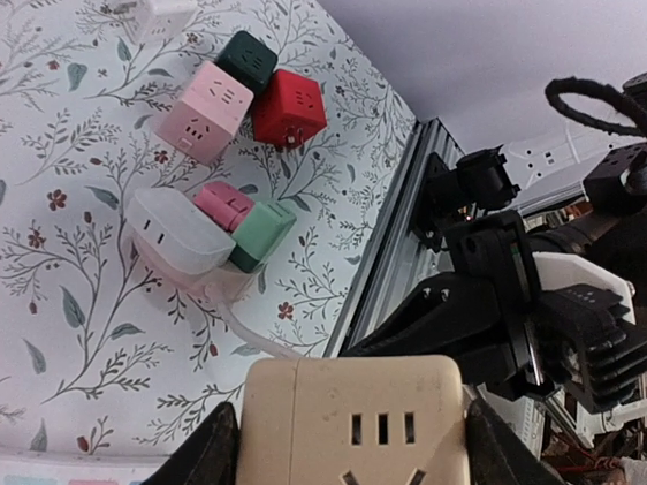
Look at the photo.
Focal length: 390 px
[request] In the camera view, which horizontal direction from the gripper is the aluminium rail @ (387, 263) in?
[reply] right
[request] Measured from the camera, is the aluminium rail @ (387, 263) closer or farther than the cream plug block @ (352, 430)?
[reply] farther
